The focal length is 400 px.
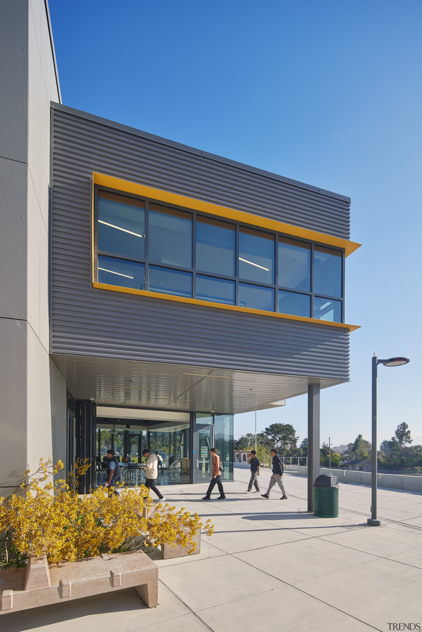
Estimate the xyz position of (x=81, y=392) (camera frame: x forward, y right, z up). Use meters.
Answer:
(13.24, -4.23, -2.50)

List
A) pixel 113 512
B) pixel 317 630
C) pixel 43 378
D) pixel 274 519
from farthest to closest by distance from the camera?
pixel 274 519 > pixel 43 378 > pixel 113 512 > pixel 317 630

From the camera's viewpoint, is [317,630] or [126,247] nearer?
[317,630]

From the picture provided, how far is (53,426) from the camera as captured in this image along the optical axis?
24.1 ft

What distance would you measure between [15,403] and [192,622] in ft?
10.3

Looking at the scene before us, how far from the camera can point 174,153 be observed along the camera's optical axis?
8.56 m

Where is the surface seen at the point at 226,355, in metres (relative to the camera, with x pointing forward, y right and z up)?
(8.59, 0.32, -0.85)

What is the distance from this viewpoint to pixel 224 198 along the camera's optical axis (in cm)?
893

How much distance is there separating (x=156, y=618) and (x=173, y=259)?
19.7 feet

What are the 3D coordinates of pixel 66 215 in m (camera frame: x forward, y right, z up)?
(7.39, -2.65, 1.84)

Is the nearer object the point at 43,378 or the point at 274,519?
the point at 43,378

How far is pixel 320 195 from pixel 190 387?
246 inches

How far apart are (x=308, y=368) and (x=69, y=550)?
6.55m

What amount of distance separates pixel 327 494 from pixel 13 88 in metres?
10.1

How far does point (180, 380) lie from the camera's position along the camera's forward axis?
1033cm

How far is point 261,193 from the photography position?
372 inches

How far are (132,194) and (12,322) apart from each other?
4.00m

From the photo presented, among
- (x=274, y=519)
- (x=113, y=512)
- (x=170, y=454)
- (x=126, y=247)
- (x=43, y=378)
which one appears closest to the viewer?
(x=113, y=512)

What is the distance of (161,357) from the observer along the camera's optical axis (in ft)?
26.2

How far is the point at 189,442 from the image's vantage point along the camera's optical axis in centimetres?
1819

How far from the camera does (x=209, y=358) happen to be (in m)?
8.41

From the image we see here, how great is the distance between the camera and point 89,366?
28.1 ft

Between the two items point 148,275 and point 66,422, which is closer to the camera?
point 148,275
